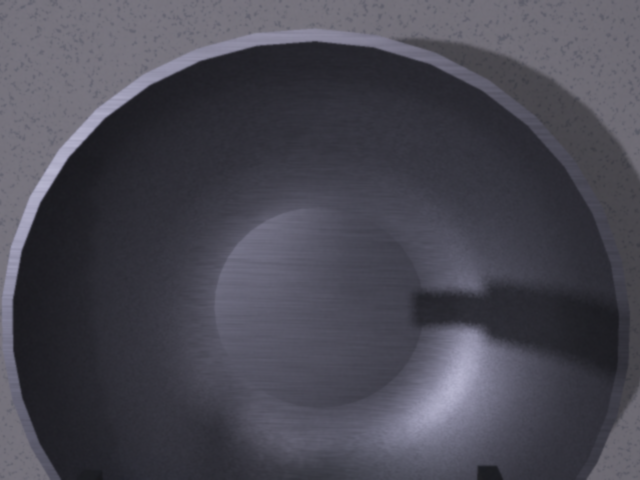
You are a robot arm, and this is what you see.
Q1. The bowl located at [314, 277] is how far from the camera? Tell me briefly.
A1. 210 mm from the camera.

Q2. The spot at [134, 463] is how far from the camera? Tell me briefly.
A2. 203 mm from the camera.

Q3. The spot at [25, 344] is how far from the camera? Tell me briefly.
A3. 180 mm from the camera.

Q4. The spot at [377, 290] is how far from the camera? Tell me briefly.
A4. 210 mm from the camera.

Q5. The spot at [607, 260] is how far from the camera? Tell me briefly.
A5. 164 mm from the camera.

